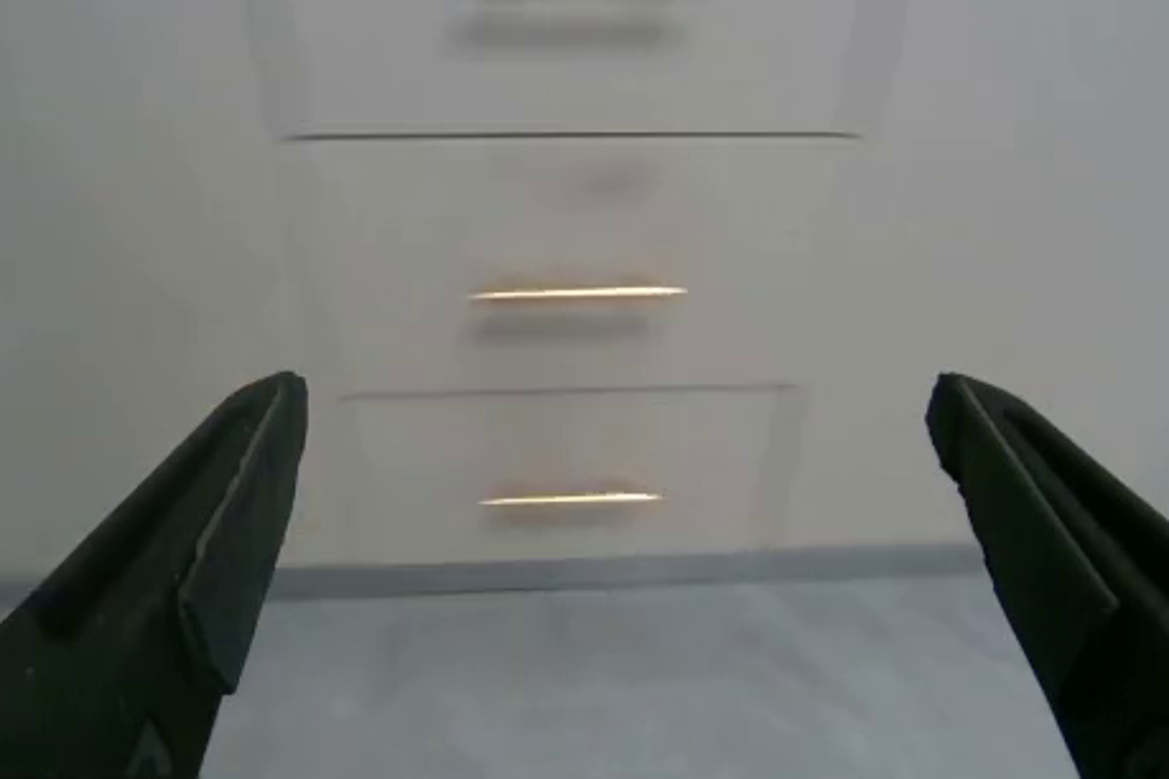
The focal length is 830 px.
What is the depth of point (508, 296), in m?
0.702
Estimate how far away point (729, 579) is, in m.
0.956
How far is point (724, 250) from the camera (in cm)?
70.2
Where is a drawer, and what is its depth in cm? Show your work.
Location: (454, 451)
Edge pixels: (346, 481), (764, 469)
Size in the image = sqrt((764 - 346)^2 + (481 - 469)^2) = 418 px
Physical size: about 42.7 cm
Depth = focal length * physical size / size in the image = 830 * 42.7 / 418 = 84.8 cm
